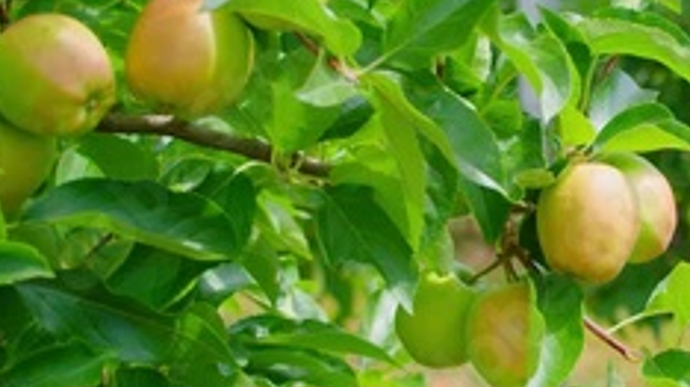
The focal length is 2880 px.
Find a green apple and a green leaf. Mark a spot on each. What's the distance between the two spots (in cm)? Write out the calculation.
Green apple: at (187, 54), depth ≈ 140.7 cm
Green leaf: at (140, 217), depth ≈ 150.9 cm
Offset in the image plane ≈ 9.0 cm
Depth offset = 150.9 − 140.7 = 10.2 cm
Straight-line distance = √(offset in the image plane² + depth offset²) = √(9.0² + 10.2²) = 13.6 cm
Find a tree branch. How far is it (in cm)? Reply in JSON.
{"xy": [204, 140], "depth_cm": 155.4}
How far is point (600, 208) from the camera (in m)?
1.48
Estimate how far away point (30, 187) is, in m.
1.50
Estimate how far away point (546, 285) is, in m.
1.54
